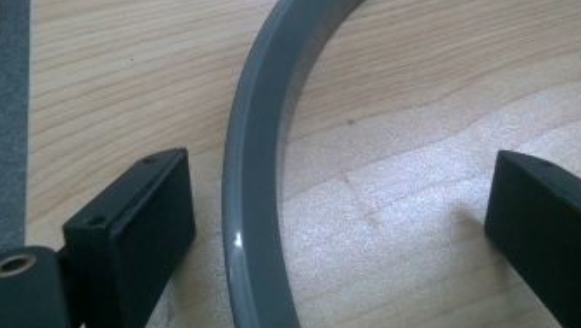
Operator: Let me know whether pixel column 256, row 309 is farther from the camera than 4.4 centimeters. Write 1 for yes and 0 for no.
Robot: 1
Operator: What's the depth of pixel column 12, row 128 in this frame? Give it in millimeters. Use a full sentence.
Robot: Pixel column 12, row 128 is at a depth of 864 millimeters.
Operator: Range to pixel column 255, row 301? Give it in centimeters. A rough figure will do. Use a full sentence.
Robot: The distance from the camera to pixel column 255, row 301 is 7 centimeters.
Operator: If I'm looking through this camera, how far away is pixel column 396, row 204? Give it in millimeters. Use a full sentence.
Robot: Pixel column 396, row 204 lies at roughly 106 millimeters from the camera.
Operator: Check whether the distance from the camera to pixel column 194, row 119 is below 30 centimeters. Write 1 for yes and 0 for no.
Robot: 1
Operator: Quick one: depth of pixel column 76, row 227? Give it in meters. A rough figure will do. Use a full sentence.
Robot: From the lens, pixel column 76, row 227 is about 0.06 meters away.
